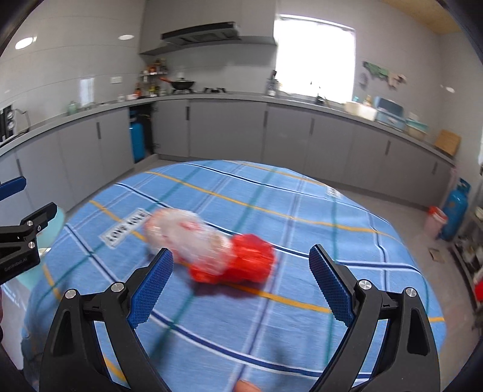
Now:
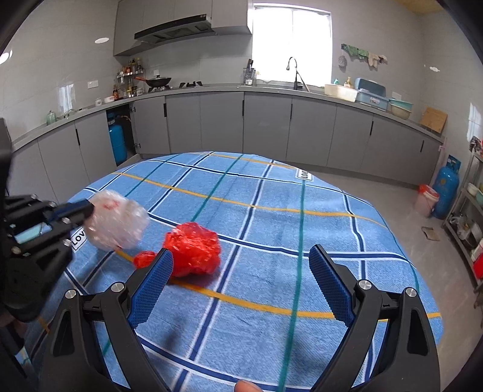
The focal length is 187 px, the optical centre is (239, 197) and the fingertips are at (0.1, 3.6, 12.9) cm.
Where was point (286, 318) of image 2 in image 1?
[327, 315]
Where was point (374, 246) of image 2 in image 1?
[394, 258]
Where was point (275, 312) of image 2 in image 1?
[319, 311]
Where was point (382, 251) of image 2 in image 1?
[401, 262]
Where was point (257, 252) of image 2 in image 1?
[300, 259]
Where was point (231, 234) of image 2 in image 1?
[275, 241]
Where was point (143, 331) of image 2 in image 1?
[196, 329]
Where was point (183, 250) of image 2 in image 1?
[238, 255]
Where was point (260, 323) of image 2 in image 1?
[306, 319]
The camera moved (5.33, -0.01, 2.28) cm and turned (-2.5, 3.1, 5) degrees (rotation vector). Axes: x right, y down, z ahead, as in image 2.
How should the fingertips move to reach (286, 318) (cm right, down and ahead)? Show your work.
In image 1: (327, 315)
Lens distortion: too large to triangulate
Estimated depth ~ 14.1 cm
Right of the camera ~ 4.3 cm
Down from the camera ~ 11.1 cm
Offset = (right, down, depth) - fingertips = (4.3, 11.1, 14.1) - (0.1, 3.6, 12.9) = (4.2, 7.5, 1.2) cm
Between the fingers? no
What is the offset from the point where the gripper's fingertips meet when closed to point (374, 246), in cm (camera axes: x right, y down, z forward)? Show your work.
In image 1: (394, 258)
Lens distortion: too large to triangulate
Estimated depth ~ 18.6 cm
Right of the camera ~ 17.2 cm
Down from the camera ~ 6.2 cm
Offset = (right, down, depth) - fingertips = (17.2, 6.2, 18.6) - (0.1, 3.6, 12.9) = (17.1, 2.6, 5.7) cm
Between the fingers? no
